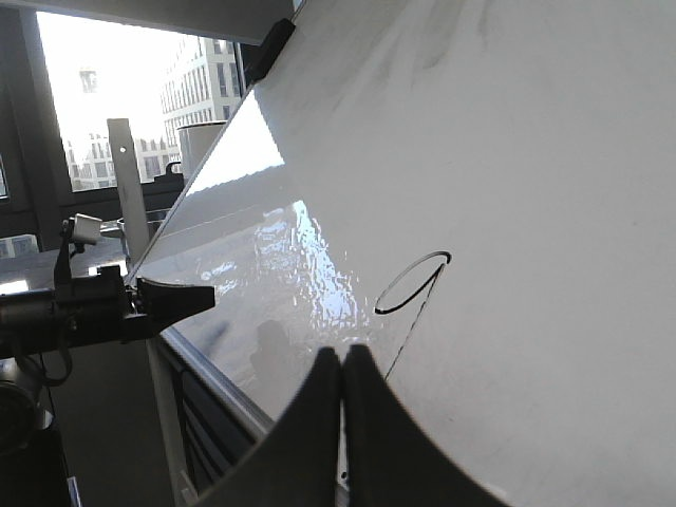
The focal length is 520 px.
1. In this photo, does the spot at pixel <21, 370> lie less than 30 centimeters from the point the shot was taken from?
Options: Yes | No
No
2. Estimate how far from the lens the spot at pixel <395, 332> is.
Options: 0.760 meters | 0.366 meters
0.366 meters
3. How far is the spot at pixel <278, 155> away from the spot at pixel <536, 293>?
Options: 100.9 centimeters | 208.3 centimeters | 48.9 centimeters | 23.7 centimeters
48.9 centimeters
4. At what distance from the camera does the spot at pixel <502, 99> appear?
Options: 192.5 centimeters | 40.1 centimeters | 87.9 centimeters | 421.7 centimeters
40.1 centimeters
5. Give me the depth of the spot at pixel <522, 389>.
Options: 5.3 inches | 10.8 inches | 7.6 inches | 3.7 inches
10.8 inches
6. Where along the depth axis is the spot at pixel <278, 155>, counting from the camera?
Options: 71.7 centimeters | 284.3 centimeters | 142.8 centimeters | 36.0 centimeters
71.7 centimeters
